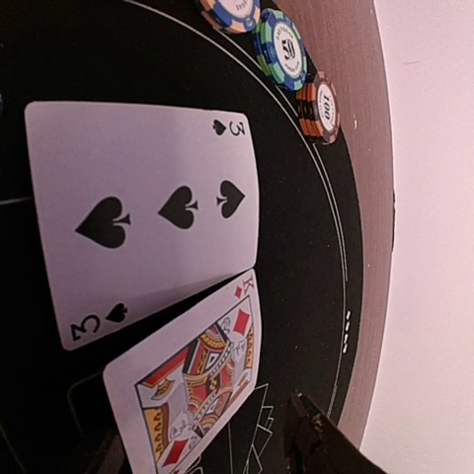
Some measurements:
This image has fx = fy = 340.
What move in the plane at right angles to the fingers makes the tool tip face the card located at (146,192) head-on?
1.9 cm to the left, 6.1 cm up.
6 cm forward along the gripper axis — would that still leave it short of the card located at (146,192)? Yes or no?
No.
